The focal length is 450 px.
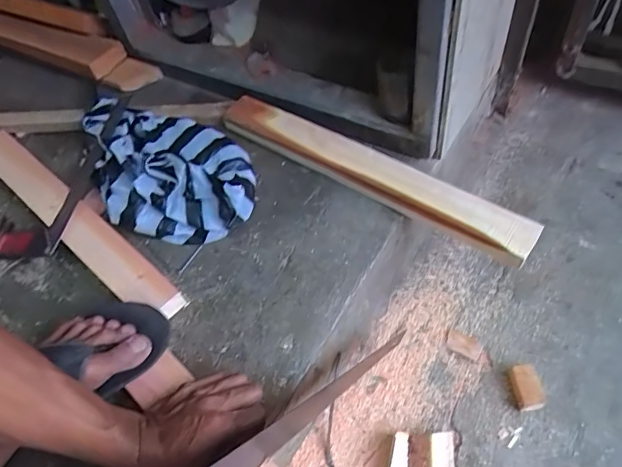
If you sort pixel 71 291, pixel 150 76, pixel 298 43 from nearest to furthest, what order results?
pixel 71 291, pixel 298 43, pixel 150 76

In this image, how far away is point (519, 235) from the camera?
0.529 metres

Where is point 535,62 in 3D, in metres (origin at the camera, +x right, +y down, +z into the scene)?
(0.434, -0.325, 0.877)

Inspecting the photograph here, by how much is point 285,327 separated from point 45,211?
1.290ft

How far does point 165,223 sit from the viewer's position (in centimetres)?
61.7

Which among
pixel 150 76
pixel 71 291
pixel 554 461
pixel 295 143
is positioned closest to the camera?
pixel 554 461

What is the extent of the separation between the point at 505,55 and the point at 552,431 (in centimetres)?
58.2

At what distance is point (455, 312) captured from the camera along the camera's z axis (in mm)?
657

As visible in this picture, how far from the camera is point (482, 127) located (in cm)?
82.5

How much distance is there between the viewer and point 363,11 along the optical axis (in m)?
0.659

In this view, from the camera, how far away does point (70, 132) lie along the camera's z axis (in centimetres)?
79.4

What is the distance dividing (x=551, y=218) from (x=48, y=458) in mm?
776

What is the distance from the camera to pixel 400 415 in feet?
1.893

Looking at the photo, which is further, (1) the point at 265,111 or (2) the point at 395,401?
(1) the point at 265,111

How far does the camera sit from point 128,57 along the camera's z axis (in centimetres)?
86.9

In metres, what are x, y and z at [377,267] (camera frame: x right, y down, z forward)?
(0.093, 0.049, 0.611)

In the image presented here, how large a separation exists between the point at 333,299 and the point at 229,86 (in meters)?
0.431

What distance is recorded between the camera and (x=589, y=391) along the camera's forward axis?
0.565 metres

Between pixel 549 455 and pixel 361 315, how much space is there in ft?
0.980

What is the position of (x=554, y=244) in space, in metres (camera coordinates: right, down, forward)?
(0.393, 0.019, 0.702)

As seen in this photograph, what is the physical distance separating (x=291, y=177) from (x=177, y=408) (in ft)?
1.231

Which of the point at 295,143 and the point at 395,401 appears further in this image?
the point at 295,143

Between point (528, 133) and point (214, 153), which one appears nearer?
point (214, 153)
